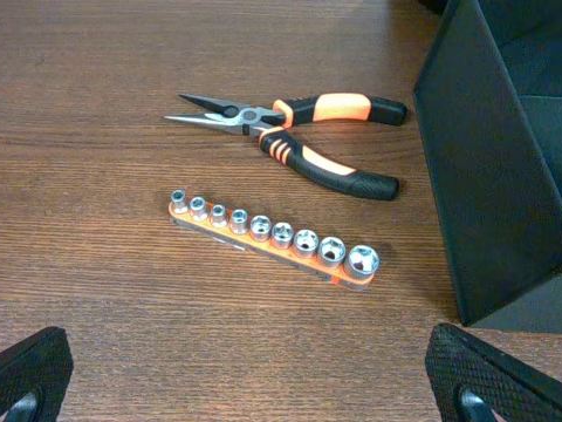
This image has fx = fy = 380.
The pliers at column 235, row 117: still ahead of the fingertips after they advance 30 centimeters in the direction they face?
No.
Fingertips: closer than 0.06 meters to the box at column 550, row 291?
No.
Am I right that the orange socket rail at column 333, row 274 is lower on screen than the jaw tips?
No.
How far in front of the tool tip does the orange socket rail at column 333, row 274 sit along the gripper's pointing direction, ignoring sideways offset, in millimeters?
96 millimeters.
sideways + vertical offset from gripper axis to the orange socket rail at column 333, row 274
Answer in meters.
Right by 0.044 meters, down by 0.047 meters.
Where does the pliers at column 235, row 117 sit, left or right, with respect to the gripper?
Left.
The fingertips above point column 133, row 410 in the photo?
Yes.
